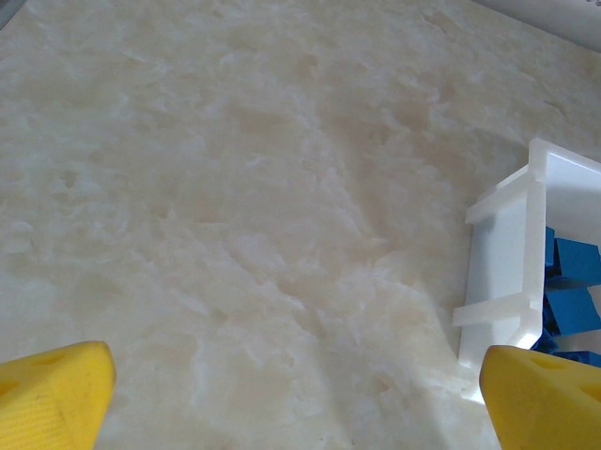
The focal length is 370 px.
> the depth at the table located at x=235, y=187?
Maybe 287mm.
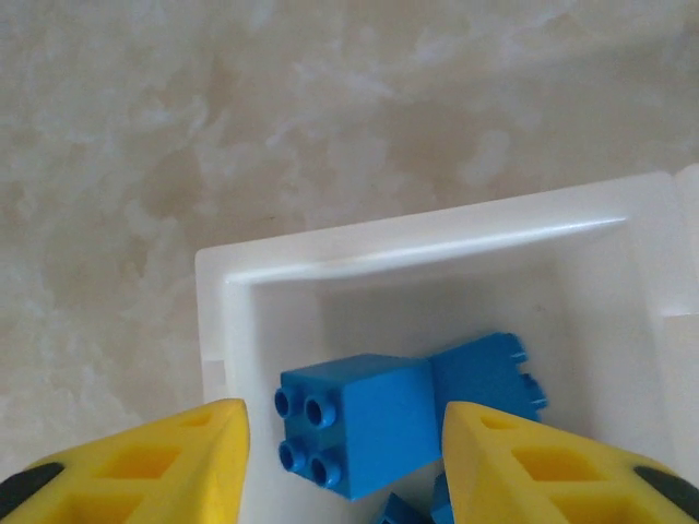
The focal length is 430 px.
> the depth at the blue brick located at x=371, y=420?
Maybe 120mm.
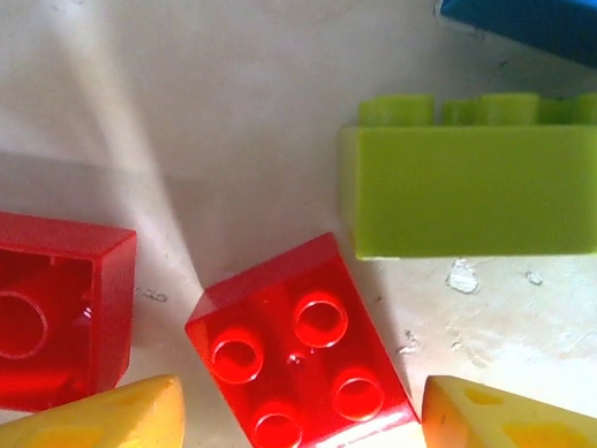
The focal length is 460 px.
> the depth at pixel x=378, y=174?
Maybe 64mm.
